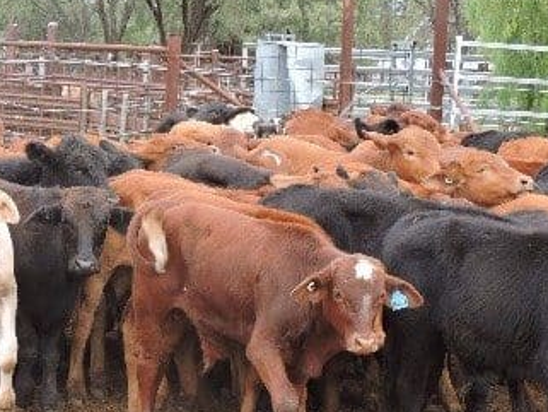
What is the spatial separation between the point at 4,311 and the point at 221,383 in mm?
1552

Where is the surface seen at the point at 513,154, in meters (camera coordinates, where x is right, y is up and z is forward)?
(2.02, 0.43, 13.01)

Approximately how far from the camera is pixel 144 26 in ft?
140

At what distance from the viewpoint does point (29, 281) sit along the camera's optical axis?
8075mm

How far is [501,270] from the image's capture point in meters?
7.06

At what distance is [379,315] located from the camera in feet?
21.8

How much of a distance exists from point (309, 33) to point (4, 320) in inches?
1421

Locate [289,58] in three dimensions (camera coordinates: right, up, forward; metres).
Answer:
(0.22, 2.14, 21.95)

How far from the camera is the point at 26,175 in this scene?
9.36 metres

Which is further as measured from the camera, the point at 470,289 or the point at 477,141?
the point at 477,141

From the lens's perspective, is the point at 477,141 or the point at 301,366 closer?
the point at 301,366

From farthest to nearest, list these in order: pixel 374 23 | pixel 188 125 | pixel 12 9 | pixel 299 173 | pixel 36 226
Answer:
pixel 374 23, pixel 12 9, pixel 188 125, pixel 299 173, pixel 36 226

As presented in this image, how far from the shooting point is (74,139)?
9230mm

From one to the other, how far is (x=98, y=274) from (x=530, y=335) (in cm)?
269

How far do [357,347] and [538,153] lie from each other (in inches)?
275

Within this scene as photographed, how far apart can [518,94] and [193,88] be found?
5.20 metres

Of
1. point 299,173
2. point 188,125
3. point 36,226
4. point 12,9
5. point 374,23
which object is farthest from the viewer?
point 374,23

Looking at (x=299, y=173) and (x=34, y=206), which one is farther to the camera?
(x=299, y=173)

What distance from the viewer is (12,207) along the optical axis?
7780mm

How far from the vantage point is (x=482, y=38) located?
2447 centimetres

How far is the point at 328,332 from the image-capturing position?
692 cm

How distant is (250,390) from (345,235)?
1031mm

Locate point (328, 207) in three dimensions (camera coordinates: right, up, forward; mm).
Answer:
(294, -10, 8177)
